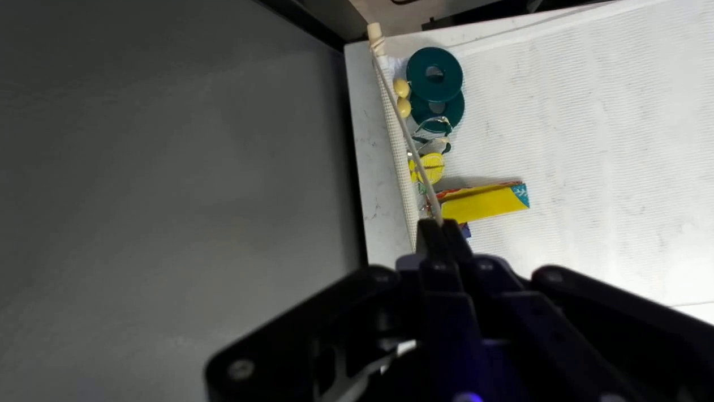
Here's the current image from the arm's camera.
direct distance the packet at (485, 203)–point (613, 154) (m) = 0.13
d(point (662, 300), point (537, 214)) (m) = 0.15
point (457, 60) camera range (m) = 0.40
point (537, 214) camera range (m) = 0.42
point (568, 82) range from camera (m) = 0.39
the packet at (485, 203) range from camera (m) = 0.42
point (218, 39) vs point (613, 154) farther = point (613, 154)
